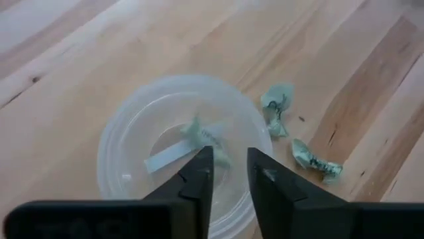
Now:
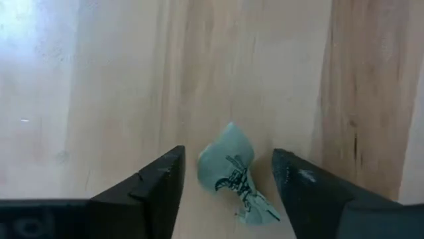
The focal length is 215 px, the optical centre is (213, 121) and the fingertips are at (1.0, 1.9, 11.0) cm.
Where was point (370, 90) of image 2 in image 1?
[350, 117]
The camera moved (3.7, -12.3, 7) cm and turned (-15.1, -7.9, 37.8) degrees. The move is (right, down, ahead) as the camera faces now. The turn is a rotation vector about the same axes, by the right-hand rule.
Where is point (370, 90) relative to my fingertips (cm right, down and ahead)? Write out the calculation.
Same point in image 1: (350, 117)
Lens distortion: small
Corrected for the turn = (350, 117) rotated by (15.1, 7.9, -37.8) degrees = (352, -55)
Disparity in y = -55 − 90 = -145 px
Pixels from centre = -55 − 121 = -176 px
Depth = (focal length × move down − pixels from centre × move ahead) / disparity = (215 × (-12.3) − (-176) × 7) / (-145) = (-2644.5 − (-1232)) / (-145) = -1412.5 / (-145) = 9.7 cm
Right of the camera = (x − centre x) × depth / focal length = (370 − 213) × 9.7 / 215 = 7.1 cm
Down from the camera = (y − centre y) × depth / focal length = (90 − 121) × 9.7 / 215 = -1.4 cm
From the fingertips = (right, down, depth) − fingertips = (7.1, -1.4, 9.7) − (1.0, 1.9, 11.0) = (6.1, -3.3, -1.3) cm
Is that point where the fingertips would close? no
